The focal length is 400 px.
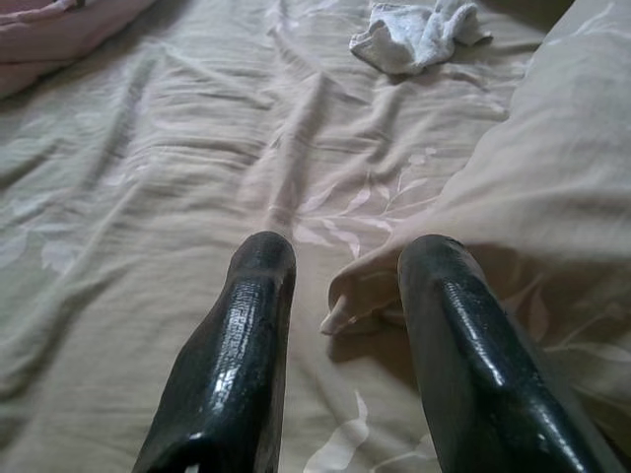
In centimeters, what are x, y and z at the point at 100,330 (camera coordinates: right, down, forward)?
(-13.7, 6.0, 24.9)

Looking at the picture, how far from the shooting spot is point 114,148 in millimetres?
350

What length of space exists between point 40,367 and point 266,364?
0.244 meters

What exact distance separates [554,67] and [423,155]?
0.379 feet

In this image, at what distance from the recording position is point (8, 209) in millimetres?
308

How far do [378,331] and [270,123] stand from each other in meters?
0.222

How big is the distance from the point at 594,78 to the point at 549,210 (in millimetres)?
142

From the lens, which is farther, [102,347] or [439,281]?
[102,347]

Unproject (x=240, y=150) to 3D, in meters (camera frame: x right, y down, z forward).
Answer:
(-0.069, -0.075, 0.350)

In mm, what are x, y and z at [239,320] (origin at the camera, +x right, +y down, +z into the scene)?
(-13, 13, 63)

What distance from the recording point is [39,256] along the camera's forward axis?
28.2 cm

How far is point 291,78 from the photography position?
0.411 meters

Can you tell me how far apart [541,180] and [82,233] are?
30.5 centimetres

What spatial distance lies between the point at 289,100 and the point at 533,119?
8.72 inches

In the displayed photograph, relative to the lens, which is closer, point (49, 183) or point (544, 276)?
point (544, 276)

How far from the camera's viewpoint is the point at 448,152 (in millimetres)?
351

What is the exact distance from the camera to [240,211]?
1.006ft

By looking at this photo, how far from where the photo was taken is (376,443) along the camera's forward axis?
210 mm

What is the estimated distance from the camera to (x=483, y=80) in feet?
1.350

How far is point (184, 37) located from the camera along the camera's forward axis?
45.8 centimetres

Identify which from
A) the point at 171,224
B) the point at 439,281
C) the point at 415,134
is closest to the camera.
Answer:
the point at 439,281

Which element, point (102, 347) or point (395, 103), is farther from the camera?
point (395, 103)

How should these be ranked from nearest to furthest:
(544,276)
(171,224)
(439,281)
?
(439,281), (544,276), (171,224)
